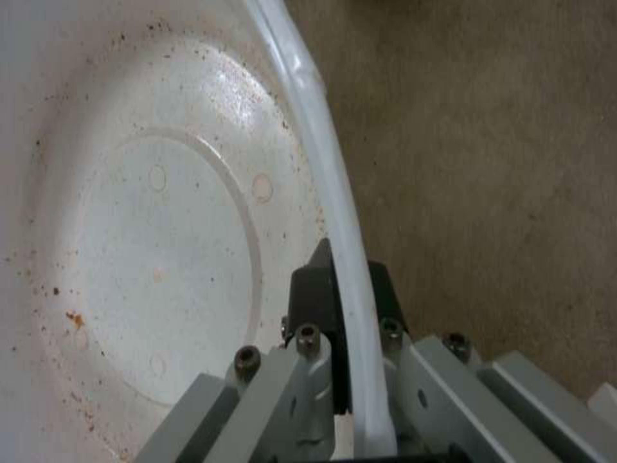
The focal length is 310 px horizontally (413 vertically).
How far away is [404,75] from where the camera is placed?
622 millimetres

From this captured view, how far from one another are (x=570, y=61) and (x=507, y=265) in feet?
0.927

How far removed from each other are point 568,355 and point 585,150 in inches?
11.26

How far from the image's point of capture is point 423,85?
0.612 metres

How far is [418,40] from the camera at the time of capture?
606 mm

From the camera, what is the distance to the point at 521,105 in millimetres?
558

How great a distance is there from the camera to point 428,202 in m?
0.636

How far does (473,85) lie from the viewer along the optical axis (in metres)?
0.580

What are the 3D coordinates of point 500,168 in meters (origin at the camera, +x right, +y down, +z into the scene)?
(0.359, -0.092, 0.582)

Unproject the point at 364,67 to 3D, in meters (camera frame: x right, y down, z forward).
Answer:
(0.116, -0.258, 0.647)

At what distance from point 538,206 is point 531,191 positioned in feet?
0.081

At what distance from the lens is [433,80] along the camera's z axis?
604 millimetres

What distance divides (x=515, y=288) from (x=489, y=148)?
0.679ft

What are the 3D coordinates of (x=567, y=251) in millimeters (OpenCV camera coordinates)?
(472, 24, 568)

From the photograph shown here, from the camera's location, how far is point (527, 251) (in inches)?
23.04

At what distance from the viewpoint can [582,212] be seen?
55.7 centimetres

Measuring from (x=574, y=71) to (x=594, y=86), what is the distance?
0.038 metres

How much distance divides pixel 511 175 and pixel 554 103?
109 millimetres
